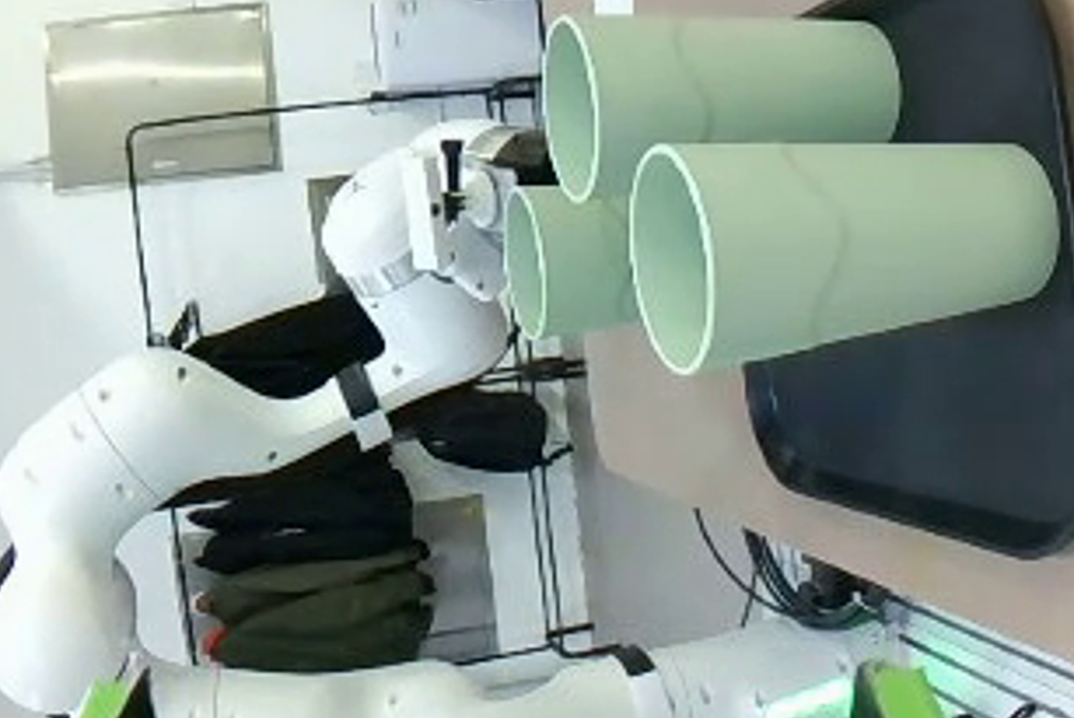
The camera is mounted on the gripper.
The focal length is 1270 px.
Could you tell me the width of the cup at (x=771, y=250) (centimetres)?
7 cm
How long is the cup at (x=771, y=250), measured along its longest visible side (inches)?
7 in
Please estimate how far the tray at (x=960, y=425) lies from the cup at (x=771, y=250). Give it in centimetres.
20 cm
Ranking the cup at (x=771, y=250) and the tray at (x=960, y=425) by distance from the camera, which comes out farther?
The tray
